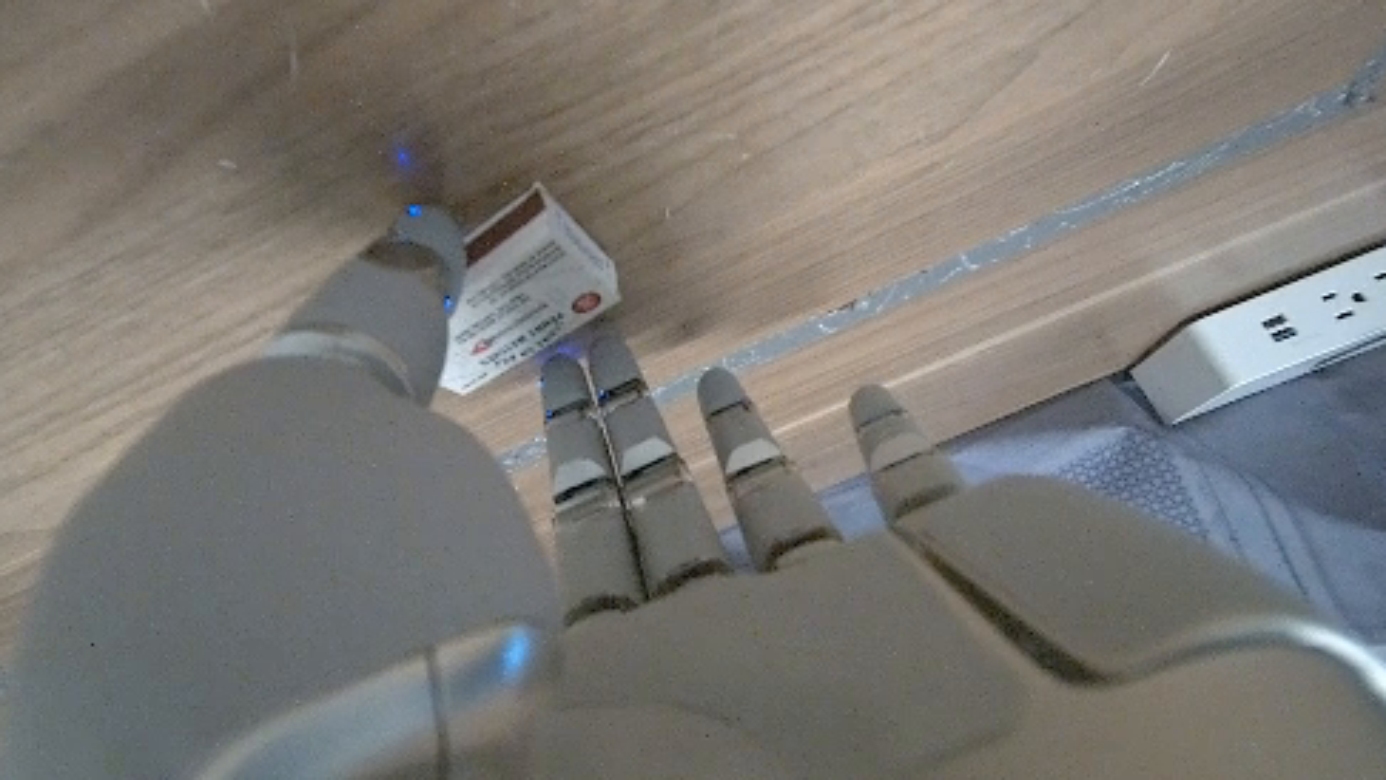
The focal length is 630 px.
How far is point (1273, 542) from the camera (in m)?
0.386
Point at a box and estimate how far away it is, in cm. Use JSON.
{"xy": [542, 288], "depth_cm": 14.6}
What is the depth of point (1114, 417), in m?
0.439
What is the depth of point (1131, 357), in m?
0.428
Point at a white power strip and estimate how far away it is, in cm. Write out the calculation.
Position in the image: (1319, 320)
Edges: (1285, 287), (1317, 369)
Size in pixels = √((1317 - 1285)² + (369 - 287)²) = 88 px
Real size ≈ 4.9 cm
Depth = focal length × real size / size in pixels = 630 × 4.9 / 88 = 35.1 cm
